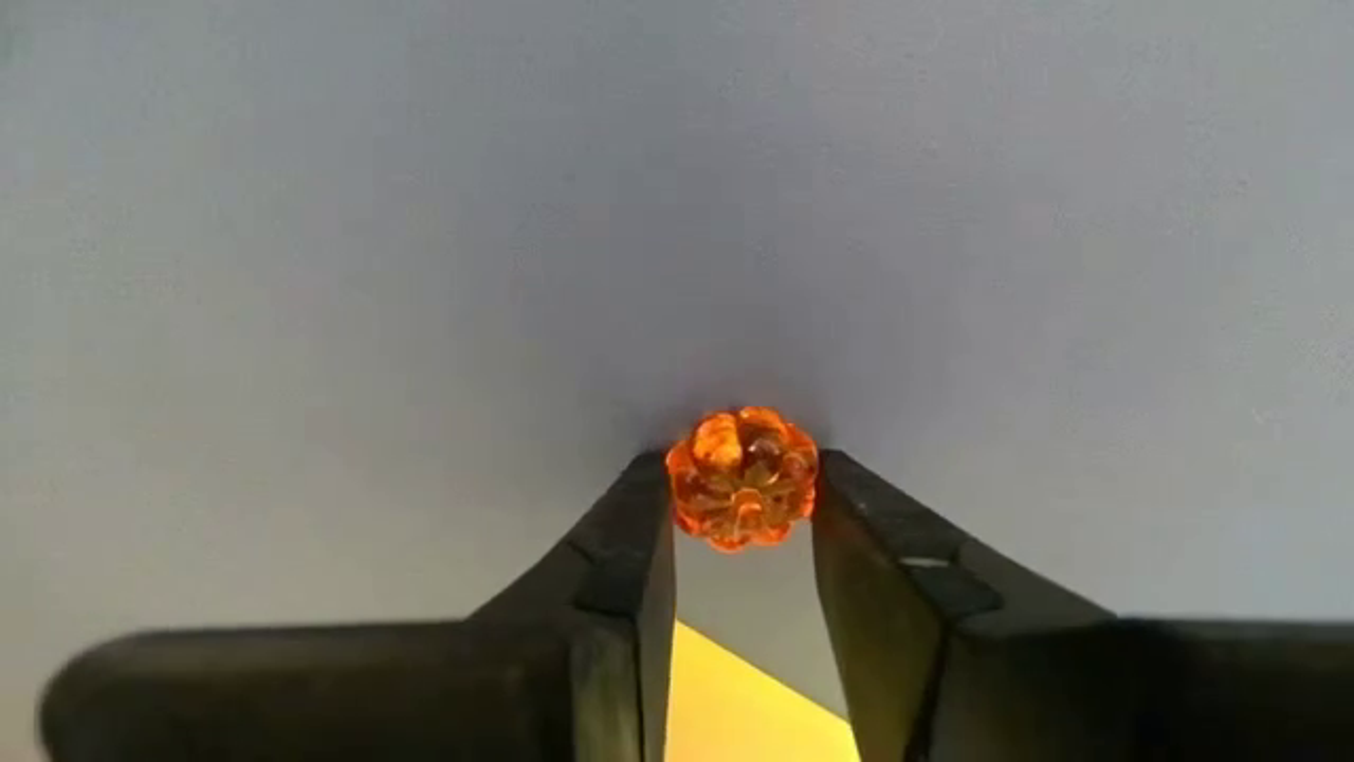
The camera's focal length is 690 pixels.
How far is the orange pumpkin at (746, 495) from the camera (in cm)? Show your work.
Physical span ≈ 2.1 cm
Edge pixels: (734, 410), (754, 544)
Apparent span = √((754 - 734)² + (544 - 410)²) = 135 px
Depth = focal length × physical span / apparent span = 690 × 2.1 / 135 = 10.7 cm
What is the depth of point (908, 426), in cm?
10.6
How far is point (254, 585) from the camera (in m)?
0.11
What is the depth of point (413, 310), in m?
0.09
